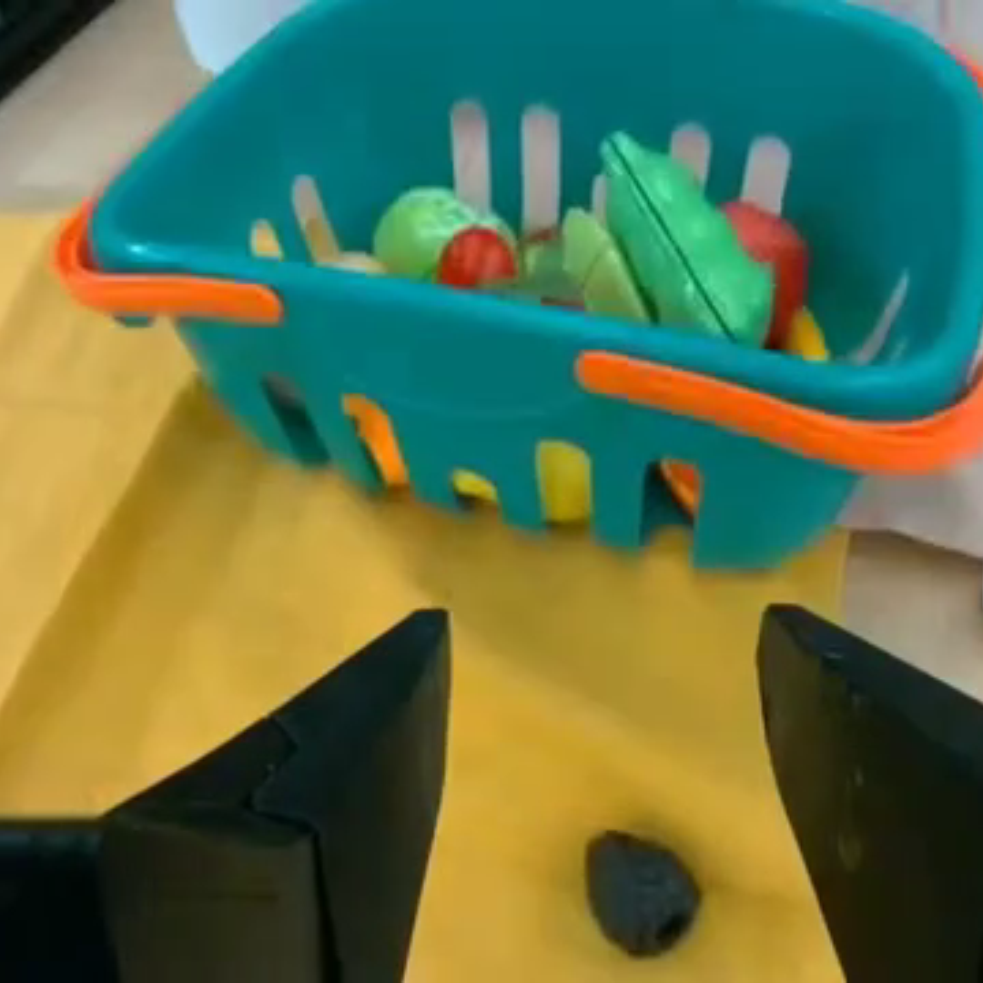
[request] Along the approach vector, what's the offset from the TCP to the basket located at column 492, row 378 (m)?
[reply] 0.093
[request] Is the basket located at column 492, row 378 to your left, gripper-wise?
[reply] Yes.
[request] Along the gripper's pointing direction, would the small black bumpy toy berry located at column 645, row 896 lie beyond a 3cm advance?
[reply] Yes.
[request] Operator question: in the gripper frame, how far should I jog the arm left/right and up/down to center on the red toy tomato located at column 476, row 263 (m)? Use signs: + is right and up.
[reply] (-0.020, 0.031)
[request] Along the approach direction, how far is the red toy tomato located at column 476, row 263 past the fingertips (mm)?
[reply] 190
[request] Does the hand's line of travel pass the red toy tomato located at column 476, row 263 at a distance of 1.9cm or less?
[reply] No.
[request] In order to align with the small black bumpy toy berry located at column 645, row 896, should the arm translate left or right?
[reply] right
